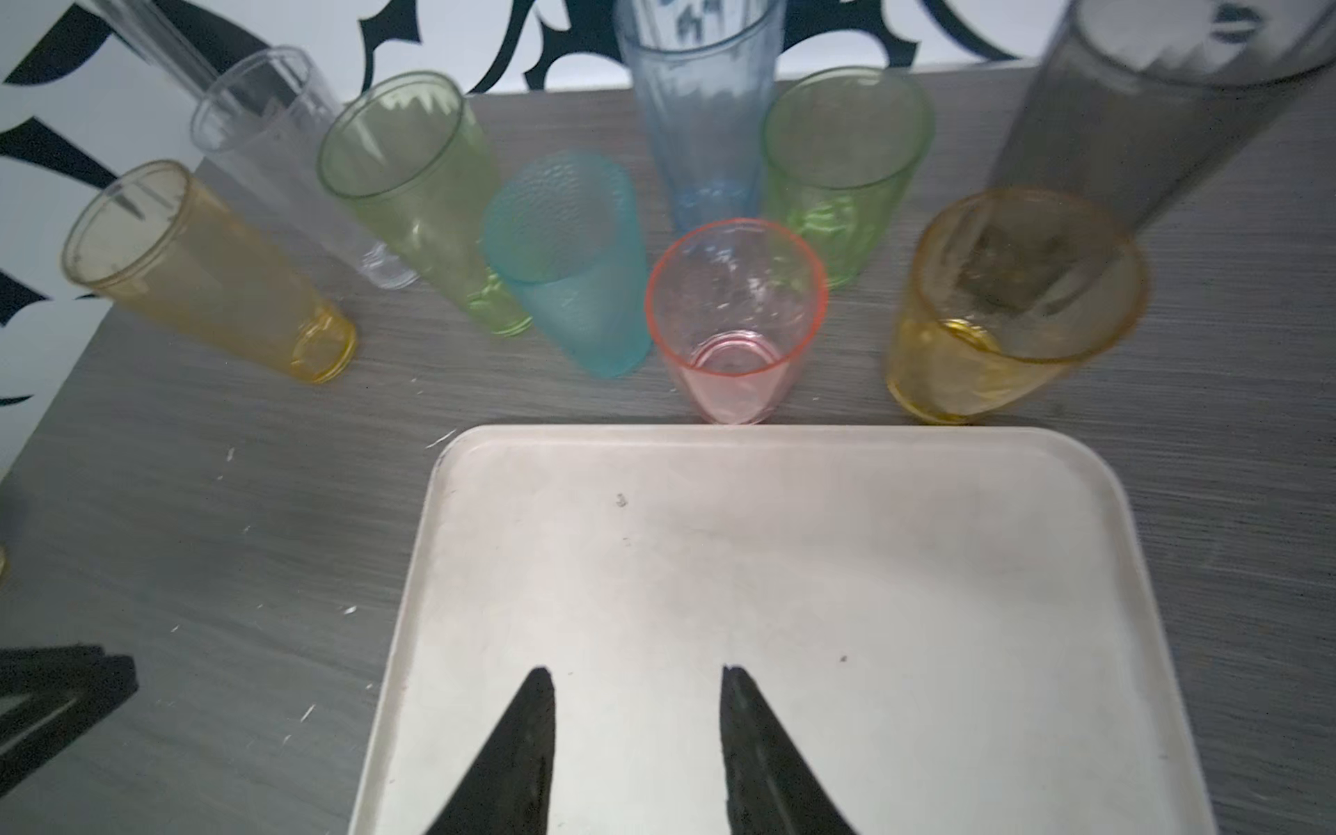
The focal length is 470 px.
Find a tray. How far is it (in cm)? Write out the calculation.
Location: (831, 565)
Endpoints: (394, 630), (1164, 630)
Apparent span = 1164 − 394 = 770 px
Actual span ≈ 40.1 cm
Depth = focal length × actual span / apparent span = 470 × 40.1 / 770 = 24.5 cm
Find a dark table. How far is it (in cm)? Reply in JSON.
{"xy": [180, 491], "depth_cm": 37.8}
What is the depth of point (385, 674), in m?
0.289
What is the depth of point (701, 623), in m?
0.258
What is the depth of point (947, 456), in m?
0.261
